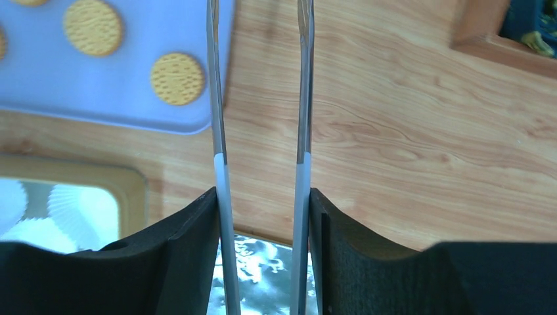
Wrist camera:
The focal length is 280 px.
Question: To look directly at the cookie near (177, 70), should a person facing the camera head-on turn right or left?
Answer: Right.

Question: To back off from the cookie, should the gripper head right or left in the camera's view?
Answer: Right.

